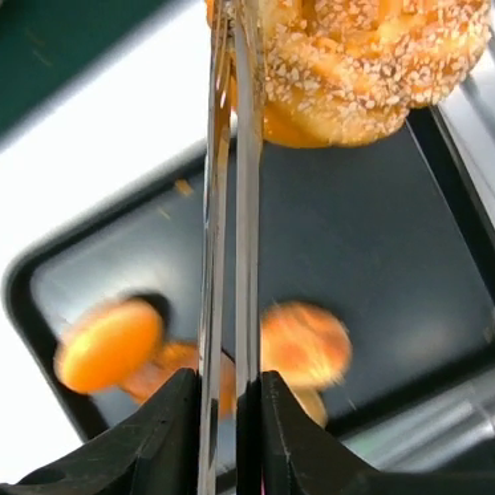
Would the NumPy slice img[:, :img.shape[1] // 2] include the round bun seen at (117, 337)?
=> yes
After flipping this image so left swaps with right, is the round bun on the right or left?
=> right
